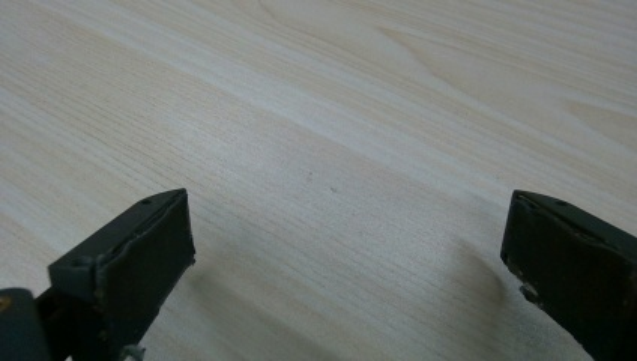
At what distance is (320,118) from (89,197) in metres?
0.088

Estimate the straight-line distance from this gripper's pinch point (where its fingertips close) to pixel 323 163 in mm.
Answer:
16

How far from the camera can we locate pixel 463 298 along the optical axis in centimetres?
9.7

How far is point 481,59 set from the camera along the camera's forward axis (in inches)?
5.80

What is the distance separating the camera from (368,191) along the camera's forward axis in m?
0.115

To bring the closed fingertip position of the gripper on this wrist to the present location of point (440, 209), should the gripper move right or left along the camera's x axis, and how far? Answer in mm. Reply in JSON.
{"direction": "right", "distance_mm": 33}

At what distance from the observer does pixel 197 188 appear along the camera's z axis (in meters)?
0.115

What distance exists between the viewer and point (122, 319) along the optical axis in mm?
60

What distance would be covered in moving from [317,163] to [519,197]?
6.5 centimetres

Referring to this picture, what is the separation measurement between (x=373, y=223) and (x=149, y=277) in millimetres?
68

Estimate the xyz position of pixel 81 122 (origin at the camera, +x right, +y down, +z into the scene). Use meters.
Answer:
(-0.094, -0.023, 0.129)

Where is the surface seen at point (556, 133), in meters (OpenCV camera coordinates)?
(0.094, -0.018, 0.127)

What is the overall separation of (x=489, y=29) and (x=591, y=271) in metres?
0.134

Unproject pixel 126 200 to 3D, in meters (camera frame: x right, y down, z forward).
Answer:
(-0.066, 0.007, 0.113)

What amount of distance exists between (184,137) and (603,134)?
0.163 meters

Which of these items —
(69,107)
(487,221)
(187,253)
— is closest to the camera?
(187,253)

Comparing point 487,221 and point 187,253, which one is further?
point 487,221

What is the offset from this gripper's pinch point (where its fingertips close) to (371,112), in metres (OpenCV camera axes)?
(0.013, -0.034, 0.020)

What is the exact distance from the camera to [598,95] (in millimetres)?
137

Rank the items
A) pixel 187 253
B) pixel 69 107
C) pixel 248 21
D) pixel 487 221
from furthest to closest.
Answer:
pixel 248 21 → pixel 69 107 → pixel 487 221 → pixel 187 253

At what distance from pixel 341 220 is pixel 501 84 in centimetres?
9.4

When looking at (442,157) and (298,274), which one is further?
(442,157)

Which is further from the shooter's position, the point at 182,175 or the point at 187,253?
the point at 182,175

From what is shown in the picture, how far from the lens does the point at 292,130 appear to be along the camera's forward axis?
0.128 metres

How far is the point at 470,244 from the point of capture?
106mm

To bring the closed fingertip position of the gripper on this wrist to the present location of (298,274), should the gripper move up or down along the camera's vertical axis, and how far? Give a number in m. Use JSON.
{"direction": "down", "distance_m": 0.023}

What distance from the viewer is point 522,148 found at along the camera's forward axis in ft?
0.406
